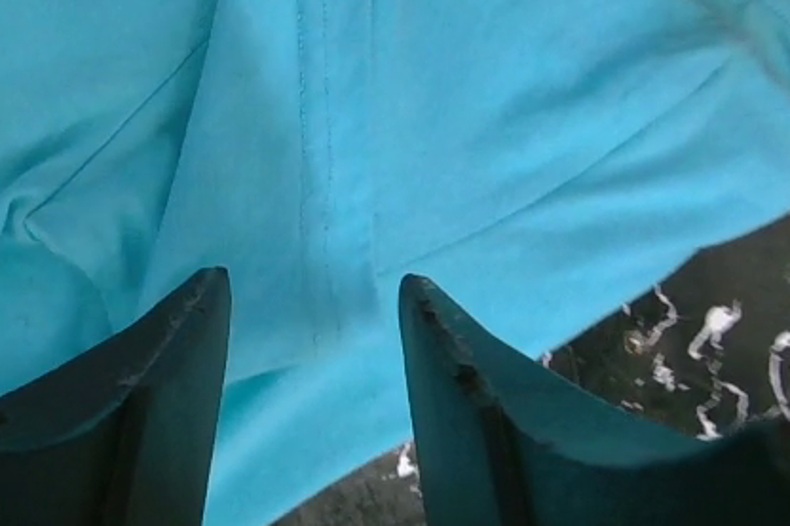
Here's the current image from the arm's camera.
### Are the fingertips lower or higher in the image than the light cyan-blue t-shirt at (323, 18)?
lower

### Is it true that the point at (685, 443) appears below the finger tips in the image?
yes

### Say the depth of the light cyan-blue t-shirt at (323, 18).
approximately 7.8 inches

